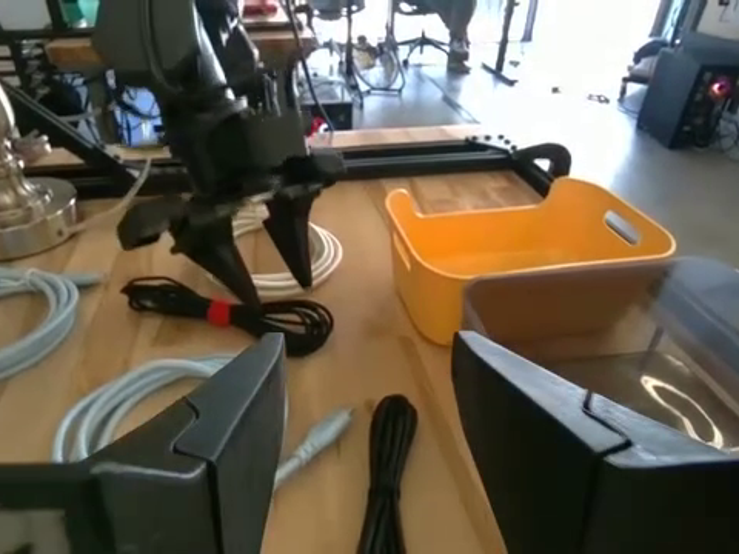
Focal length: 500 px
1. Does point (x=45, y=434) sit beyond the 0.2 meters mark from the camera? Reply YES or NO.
YES.
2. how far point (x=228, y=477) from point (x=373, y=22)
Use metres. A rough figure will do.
4.35
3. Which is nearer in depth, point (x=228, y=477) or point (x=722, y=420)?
point (x=228, y=477)
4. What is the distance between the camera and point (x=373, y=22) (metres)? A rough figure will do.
3.91
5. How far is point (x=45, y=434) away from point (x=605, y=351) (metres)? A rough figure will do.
0.41
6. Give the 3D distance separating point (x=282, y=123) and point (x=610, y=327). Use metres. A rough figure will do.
0.29
